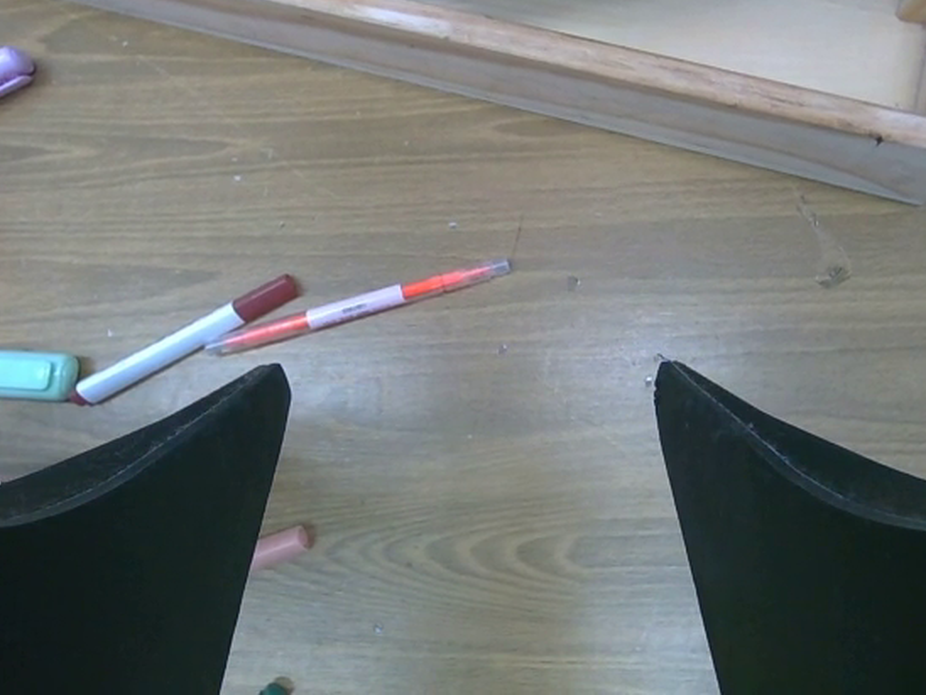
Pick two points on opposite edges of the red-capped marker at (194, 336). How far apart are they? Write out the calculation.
Physical size ≈ 12.4 cm
Opposite edges: (73, 400), (296, 283)
Size in pixels = √((296 - 73)² + (400 - 283)²) = 252 px
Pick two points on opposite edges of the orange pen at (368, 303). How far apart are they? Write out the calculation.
Physical size ≈ 15.5 cm
Opposite edges: (209, 350), (509, 262)
Size in pixels = √((509 - 209)² + (350 - 262)²) = 313 px
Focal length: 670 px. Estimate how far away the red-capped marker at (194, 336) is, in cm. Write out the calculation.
Depth = focal length × physical size / size in pixels = 670 × 12.4 / 252 = 33.0 cm
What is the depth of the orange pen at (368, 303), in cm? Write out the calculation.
Depth = focal length × physical size / size in pixels = 670 × 15.5 / 313 = 33.2 cm
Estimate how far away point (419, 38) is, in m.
0.312
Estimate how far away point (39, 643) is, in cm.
6.9
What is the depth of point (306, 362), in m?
0.329
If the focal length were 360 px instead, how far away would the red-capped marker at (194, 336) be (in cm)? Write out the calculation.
Depth = focal length × physical size / size in pixels = 360 × 12.4 / 252 = 17.7 cm
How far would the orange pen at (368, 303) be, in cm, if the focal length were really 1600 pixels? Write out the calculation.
Depth = focal length × physical size / size in pixels = 1600 × 15.5 / 313 = 79.2 cm
